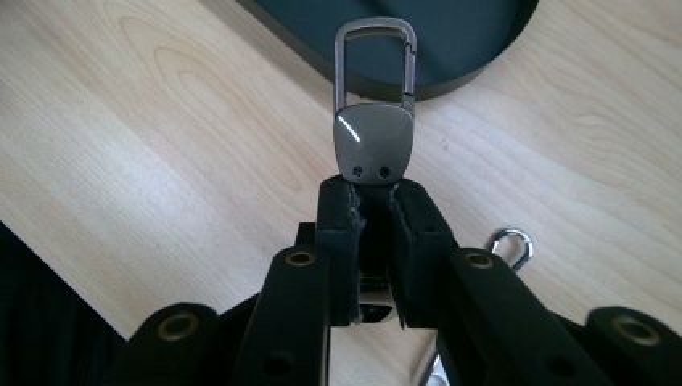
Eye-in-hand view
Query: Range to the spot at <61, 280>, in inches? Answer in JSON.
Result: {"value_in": 8.2}
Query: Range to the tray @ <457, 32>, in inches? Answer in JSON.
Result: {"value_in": 8.5}
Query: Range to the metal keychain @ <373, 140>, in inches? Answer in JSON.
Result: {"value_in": 3.1}
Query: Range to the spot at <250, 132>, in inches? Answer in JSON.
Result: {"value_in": 8.4}
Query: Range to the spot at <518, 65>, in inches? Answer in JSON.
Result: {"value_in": 8.5}
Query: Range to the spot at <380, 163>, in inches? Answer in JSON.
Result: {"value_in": 3.2}
